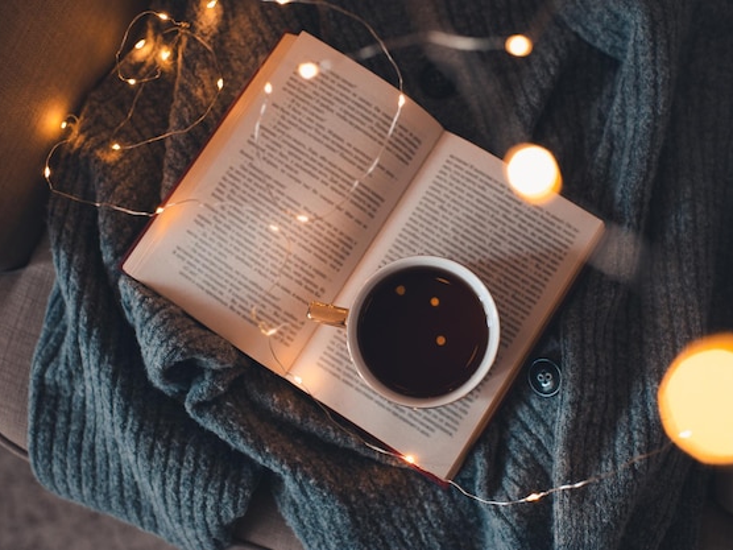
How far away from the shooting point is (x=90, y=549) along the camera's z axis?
1125 mm

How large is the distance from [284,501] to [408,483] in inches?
5.0

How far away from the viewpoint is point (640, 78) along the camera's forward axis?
735mm

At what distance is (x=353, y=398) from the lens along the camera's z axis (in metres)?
0.75

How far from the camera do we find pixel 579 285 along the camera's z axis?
2.46 ft

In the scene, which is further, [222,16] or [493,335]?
[222,16]

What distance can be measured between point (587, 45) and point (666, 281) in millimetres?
259

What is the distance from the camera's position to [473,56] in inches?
31.5

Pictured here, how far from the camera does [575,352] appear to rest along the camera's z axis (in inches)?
28.3

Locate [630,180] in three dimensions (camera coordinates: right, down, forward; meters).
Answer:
(0.25, -0.09, 0.74)

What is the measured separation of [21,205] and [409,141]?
15.7 inches

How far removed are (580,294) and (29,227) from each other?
575 mm

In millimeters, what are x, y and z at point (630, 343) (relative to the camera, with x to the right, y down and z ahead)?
(255, 66, 740)

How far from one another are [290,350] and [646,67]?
0.43 m

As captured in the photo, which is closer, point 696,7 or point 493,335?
point 493,335

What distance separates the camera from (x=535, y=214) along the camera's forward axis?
746mm

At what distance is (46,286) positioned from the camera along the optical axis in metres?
0.85

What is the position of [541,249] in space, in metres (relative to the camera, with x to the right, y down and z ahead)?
(0.17, -0.02, 0.74)

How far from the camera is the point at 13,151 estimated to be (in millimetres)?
755

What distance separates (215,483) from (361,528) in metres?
0.15
